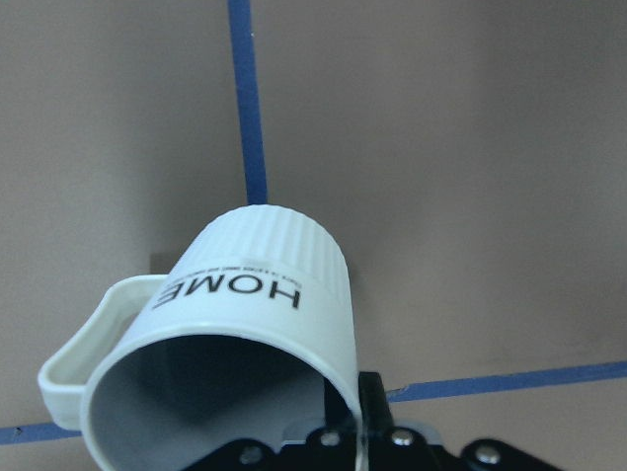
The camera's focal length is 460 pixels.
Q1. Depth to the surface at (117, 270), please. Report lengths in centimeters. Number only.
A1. 22.8

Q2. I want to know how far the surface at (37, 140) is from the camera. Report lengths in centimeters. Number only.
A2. 21.4

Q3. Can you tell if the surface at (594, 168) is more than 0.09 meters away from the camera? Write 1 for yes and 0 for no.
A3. 1

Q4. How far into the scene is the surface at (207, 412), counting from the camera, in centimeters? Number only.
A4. 18.3

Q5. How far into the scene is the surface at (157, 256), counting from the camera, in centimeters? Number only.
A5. 22.7

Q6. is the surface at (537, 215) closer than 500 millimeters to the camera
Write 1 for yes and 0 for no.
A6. 1

